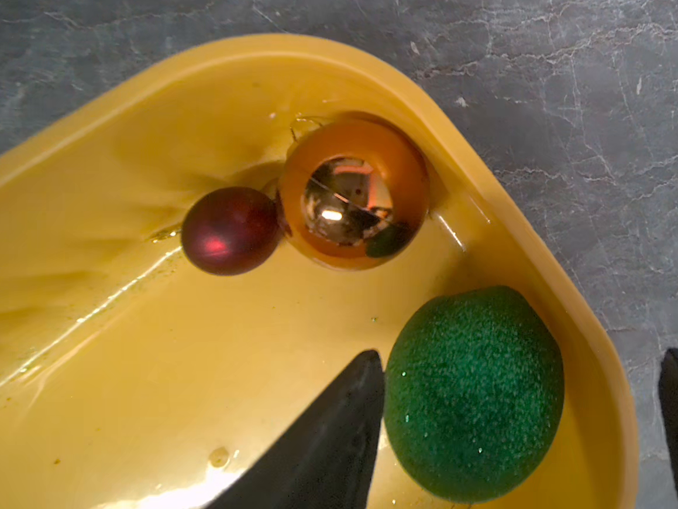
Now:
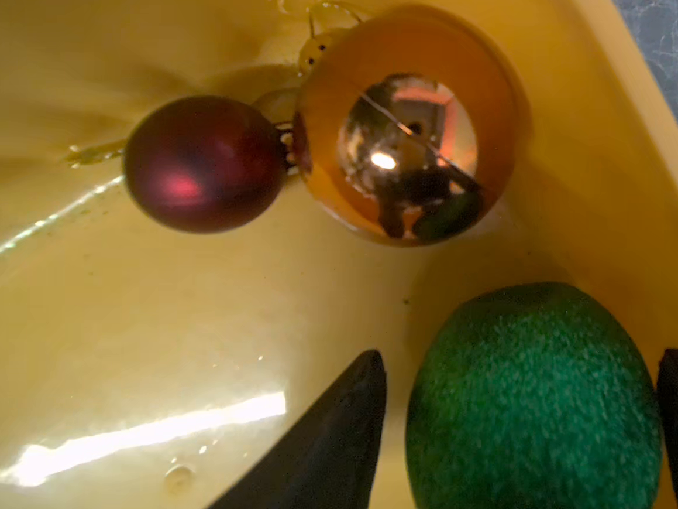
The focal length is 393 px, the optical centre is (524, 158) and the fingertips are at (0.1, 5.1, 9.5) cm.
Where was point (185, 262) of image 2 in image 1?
[220, 299]
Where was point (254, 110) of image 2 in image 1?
[258, 192]
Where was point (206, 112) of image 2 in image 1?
[227, 197]
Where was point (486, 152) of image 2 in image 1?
[397, 201]
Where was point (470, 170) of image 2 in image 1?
[389, 214]
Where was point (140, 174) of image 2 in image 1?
[189, 239]
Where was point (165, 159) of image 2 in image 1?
[203, 228]
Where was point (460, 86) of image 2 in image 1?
[373, 161]
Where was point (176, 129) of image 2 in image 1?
[210, 209]
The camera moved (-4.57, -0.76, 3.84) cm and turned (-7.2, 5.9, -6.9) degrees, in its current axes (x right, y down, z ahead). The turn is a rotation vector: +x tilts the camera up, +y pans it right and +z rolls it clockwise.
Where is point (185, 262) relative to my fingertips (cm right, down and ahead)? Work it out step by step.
Same point in image 1: (220, 299)
Lens distortion: small, but non-square pixels can throw off triangulation
Depth by eye ≈ 9.8 cm
Right of the camera ≈ -8.5 cm
Down from the camera ≈ 2.4 cm
From the fingertips = (right, down, depth) - fingertips = (-8.5, 2.4, 9.8) - (0.1, 5.1, 9.5) = (-8.6, -2.7, 0.3) cm
Would the fingertips close on that exact spot? no
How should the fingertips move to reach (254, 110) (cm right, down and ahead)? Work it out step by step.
Same point in image 1: (258, 192)
Lens distortion: small
Corrected for the turn = (258, 192) rotated by (7.2, -5.9, 6.9) degrees = (194, 106)
Disparity in x = 194 - 254 = -60 px
Pixels from centre = 194 - 524 = -330 px
Depth = (focal length × move right - pixels from centre × move ahead) / disparity = (393 × (-4.57) - (-330) × 3.84) / (-60) = (-1796.01 - (-1267.2)) / (-60) = -528.81 / (-60) = 8.8 cm
Right of the camera = (x - centre x) × depth / focal length = (254 - 524) × 8.8 / 393 = -6.0 cm
Down from the camera = (y - centre y) × depth / focal length = (110 - 158) × 8.8 / 393 = -1.1 cm
From the fingertips = (right, down, depth) - fingertips = (-6.0, -1.1, 8.8) - (0.1, 5.1, 9.5) = (-6.1, -6.2, -0.7) cm
Would the fingertips close on that exact spot? no
